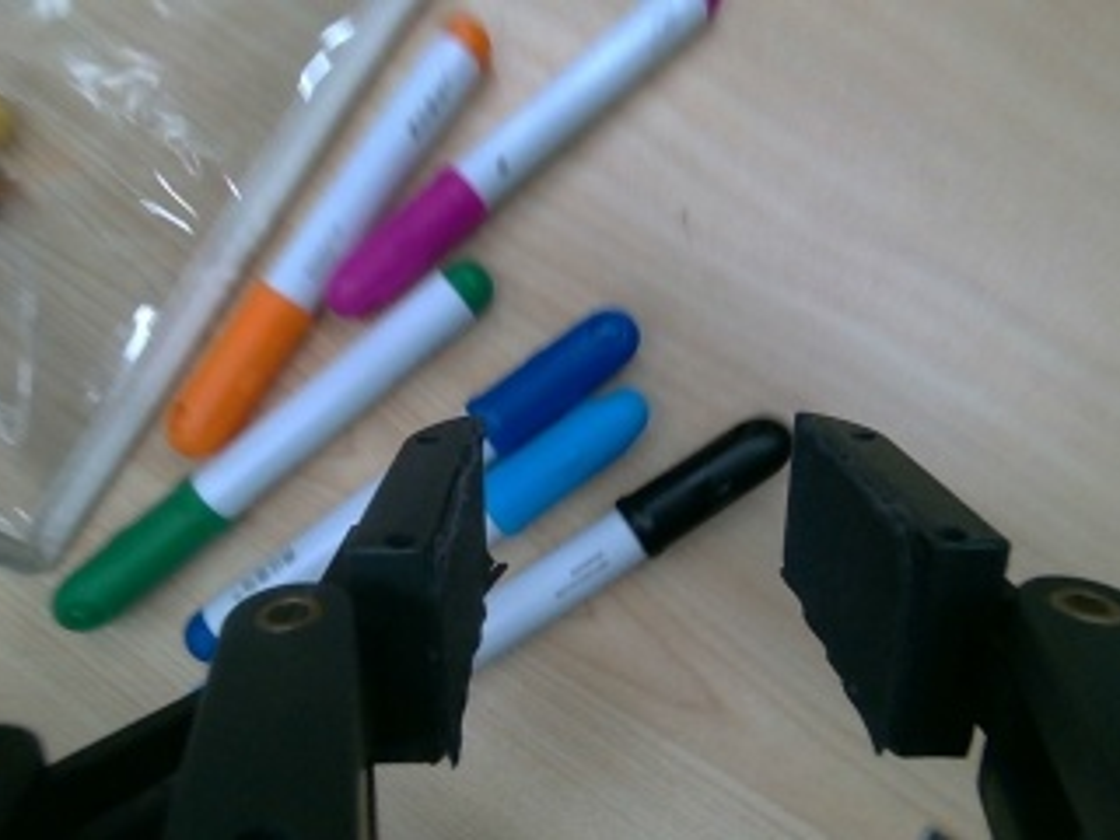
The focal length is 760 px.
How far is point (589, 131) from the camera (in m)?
0.21
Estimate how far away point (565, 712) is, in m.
0.20
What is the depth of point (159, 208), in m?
0.21
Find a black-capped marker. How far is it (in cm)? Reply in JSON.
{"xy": [680, 498], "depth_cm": 18.5}
